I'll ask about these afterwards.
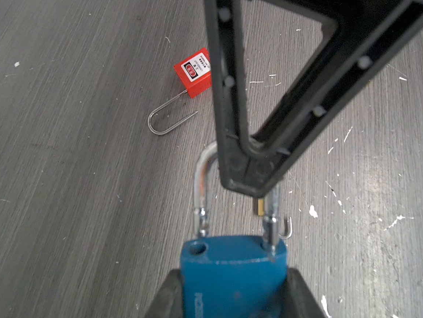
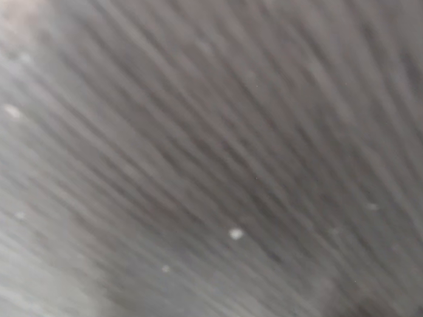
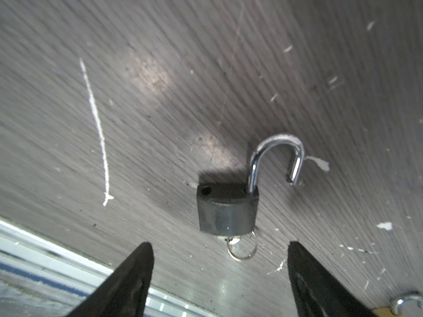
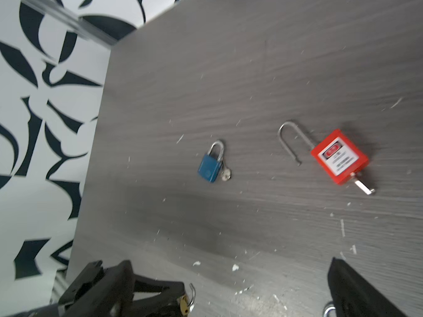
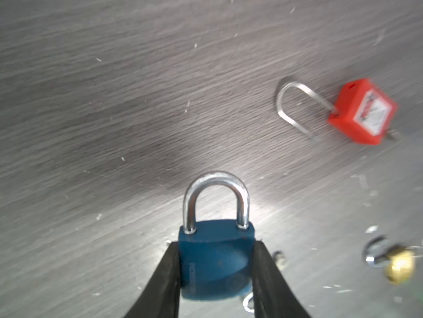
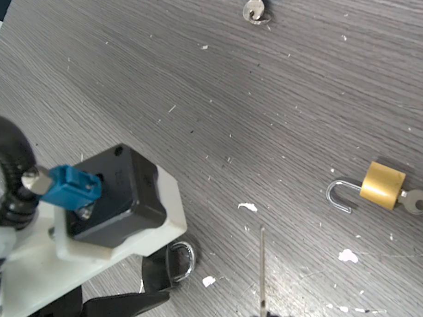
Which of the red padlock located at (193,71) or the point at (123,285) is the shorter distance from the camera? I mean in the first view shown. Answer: point at (123,285)
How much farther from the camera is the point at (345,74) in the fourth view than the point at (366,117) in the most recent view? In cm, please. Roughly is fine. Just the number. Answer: 6
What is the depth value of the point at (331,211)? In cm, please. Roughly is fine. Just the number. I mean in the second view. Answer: 6
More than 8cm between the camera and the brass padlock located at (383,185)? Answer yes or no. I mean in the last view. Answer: Yes.
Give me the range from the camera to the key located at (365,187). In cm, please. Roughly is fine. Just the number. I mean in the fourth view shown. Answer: 20
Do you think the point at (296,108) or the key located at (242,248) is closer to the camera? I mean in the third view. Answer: point at (296,108)
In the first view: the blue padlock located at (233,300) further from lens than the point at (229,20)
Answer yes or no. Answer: Yes.
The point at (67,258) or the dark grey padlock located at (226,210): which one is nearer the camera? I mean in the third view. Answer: dark grey padlock located at (226,210)
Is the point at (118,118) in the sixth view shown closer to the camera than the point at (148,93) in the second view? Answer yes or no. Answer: No.
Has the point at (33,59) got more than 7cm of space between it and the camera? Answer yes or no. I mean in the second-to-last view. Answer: Yes.
